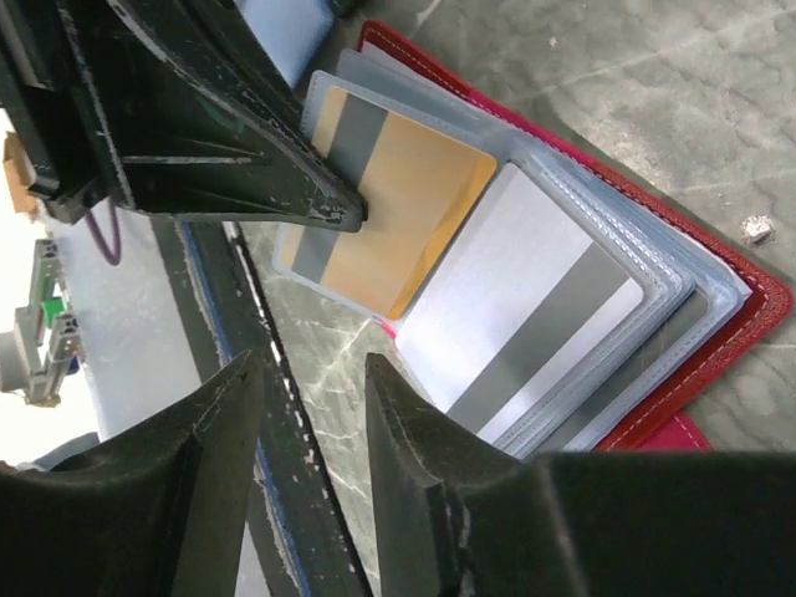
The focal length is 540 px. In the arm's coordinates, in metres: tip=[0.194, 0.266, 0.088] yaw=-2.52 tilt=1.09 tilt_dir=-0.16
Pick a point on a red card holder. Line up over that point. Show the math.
Red card holder: pixel (770, 301)
Where the gripper would land: (454, 331)
Gap right in the image ≈ 0.080 m
Gap up in the image ≈ 0.021 m
Image right, in the arm's axes = (cos(yaw), sin(yaw)) = (cos(-2.52), sin(-2.52)) = (-0.813, -0.582)
Image up, in the arm's axes = (-sin(yaw), cos(yaw)) = (0.582, -0.813)
Move = gap right × image right + gap up × image up = 0.080 × (-0.813, -0.582) + 0.021 × (0.582, -0.813) = (-0.053, -0.064) m
New position = tip + move = (0.194, 0.266) + (-0.053, -0.064) = (0.141, 0.202) m
Distance to move = √((-0.053)² + (-0.064)²) = 0.083 m
Lined up to begin with (within 0.02 m)? 0.083 ≥ 0.02, so no
